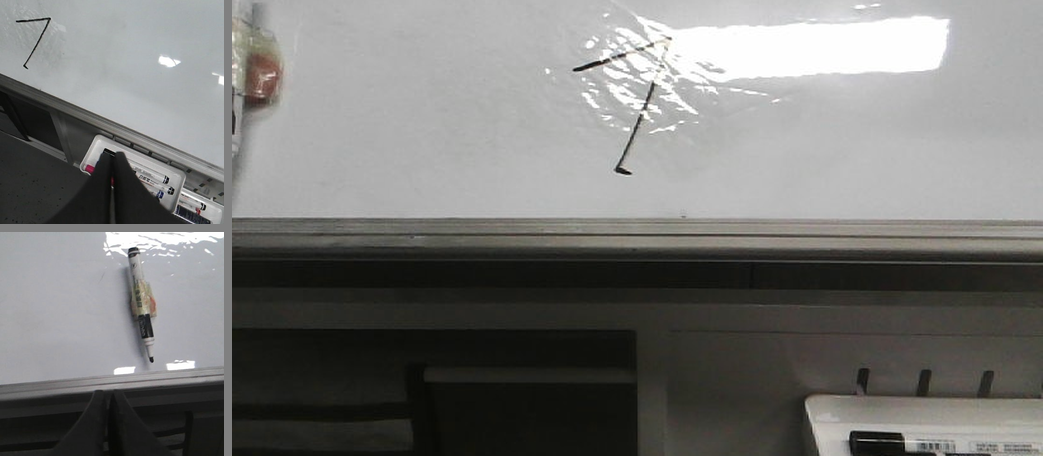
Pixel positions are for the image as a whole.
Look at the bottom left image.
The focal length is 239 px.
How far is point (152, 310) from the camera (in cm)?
28.9
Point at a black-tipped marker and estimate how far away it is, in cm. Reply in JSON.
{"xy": [142, 304], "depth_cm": 27.8}
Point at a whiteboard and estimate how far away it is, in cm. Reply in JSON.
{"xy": [25, 305], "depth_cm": 29.0}
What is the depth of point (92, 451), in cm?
6.6
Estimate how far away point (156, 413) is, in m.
0.387
